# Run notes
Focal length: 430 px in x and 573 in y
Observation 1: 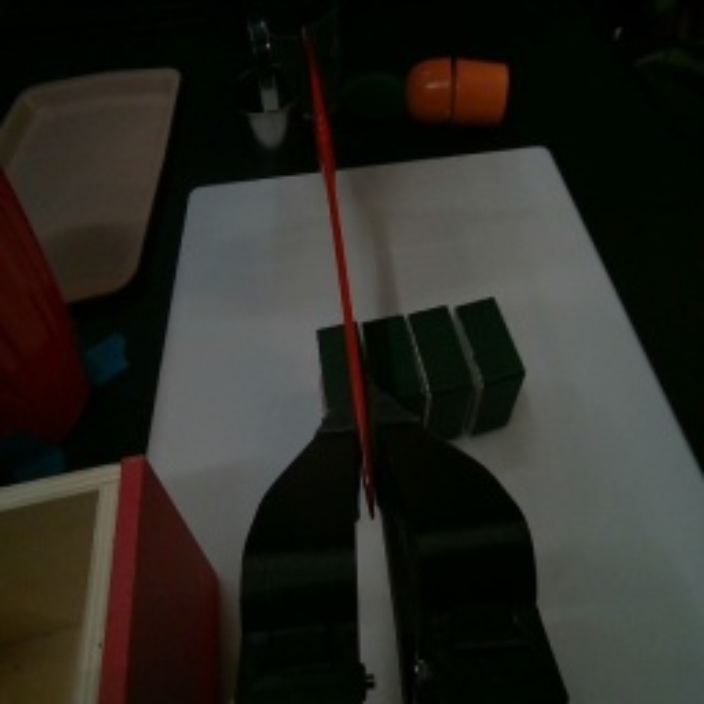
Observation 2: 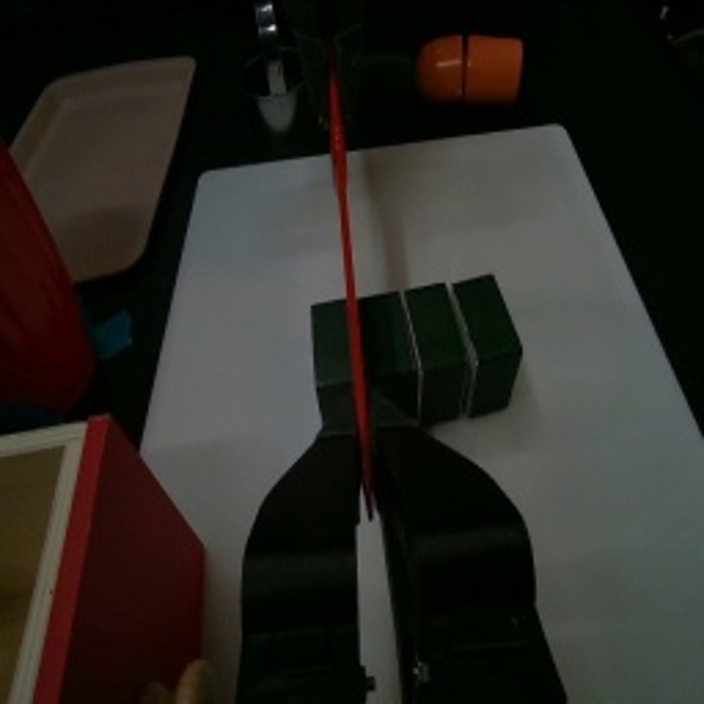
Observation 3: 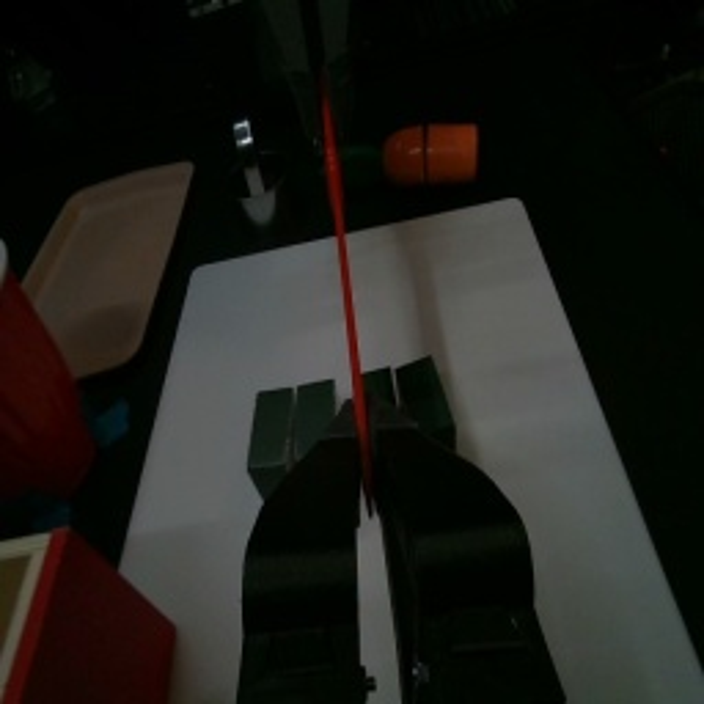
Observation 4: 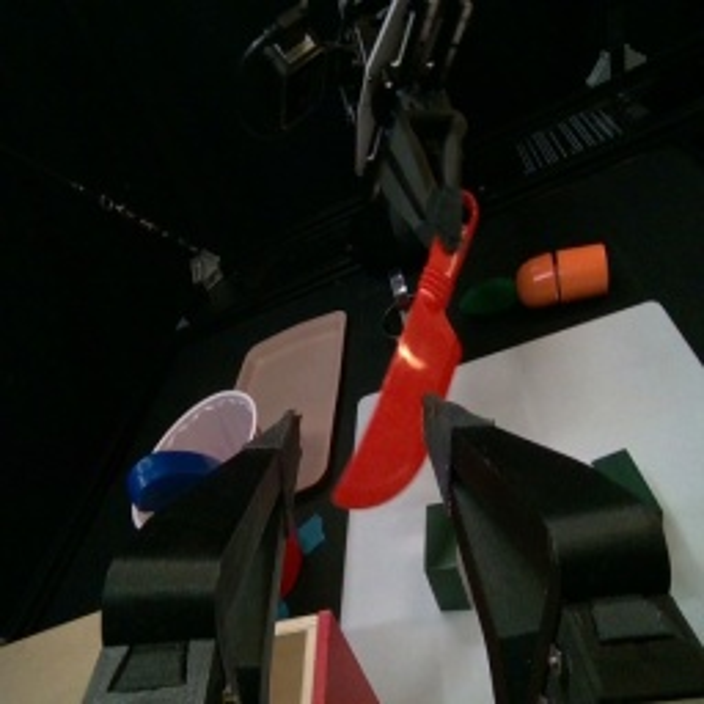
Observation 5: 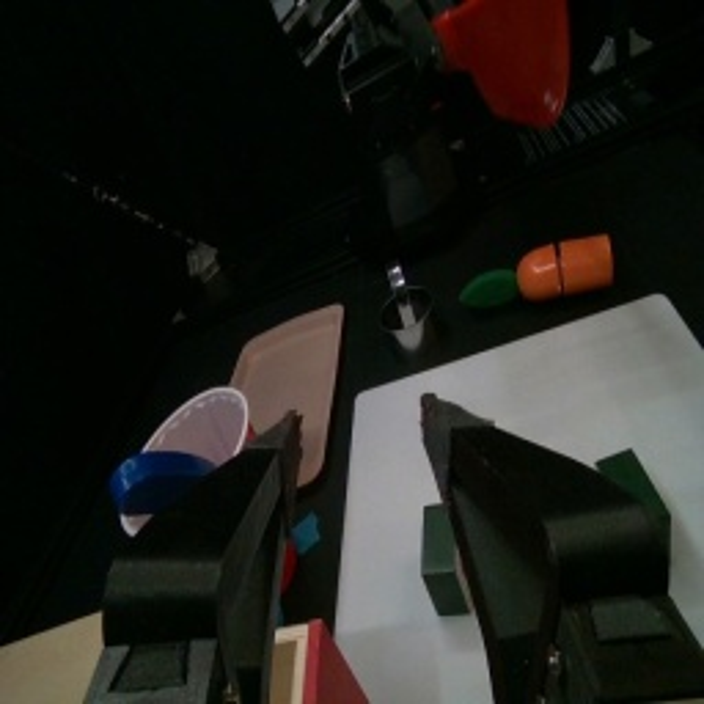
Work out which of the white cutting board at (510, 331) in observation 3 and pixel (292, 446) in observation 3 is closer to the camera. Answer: pixel (292, 446) in observation 3
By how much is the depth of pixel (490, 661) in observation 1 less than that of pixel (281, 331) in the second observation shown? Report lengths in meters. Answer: 0.169 m
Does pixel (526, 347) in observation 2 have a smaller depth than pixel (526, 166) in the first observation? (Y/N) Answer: Y
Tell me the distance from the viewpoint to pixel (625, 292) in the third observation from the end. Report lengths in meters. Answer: 0.257 m
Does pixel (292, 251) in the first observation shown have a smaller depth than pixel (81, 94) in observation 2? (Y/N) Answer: Y
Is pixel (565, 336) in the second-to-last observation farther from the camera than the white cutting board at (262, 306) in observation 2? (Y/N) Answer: Y
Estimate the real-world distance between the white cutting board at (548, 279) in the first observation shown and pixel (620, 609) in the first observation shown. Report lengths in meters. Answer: 0.140 m
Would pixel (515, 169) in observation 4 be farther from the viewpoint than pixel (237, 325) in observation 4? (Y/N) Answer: N
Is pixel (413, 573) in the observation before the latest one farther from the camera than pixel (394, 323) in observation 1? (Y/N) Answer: Y
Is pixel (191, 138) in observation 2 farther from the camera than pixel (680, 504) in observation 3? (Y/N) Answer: Y
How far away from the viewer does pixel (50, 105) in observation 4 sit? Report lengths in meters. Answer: 0.615 m
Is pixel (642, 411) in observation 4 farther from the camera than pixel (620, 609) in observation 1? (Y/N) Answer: Y
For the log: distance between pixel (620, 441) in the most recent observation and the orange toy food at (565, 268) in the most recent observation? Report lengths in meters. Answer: 0.131 m
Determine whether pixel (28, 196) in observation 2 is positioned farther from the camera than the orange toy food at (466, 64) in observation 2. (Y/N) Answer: N
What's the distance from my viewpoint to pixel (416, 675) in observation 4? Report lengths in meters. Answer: 0.240 m
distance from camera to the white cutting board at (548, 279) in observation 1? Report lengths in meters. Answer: 0.254 m
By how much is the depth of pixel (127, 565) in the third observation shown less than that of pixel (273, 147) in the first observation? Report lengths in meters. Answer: 0.095 m
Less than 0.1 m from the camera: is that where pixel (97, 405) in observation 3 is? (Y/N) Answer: N
